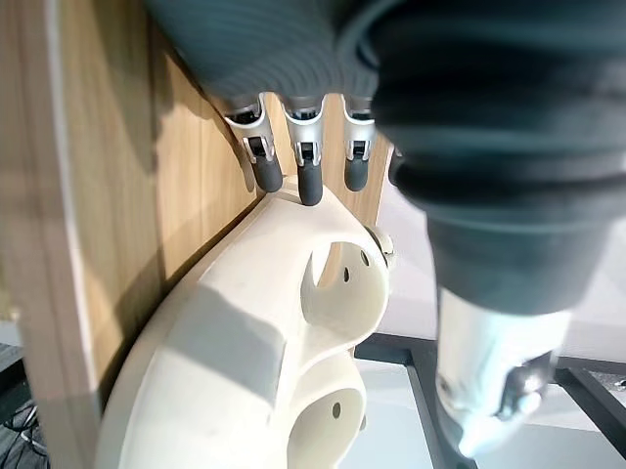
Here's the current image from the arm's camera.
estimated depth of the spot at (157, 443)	6.4 centimeters
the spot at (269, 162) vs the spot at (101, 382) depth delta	5.0 centimeters
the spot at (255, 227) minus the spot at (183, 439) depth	5.5 centimeters
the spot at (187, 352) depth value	6.4 centimeters
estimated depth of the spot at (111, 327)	6.5 centimeters
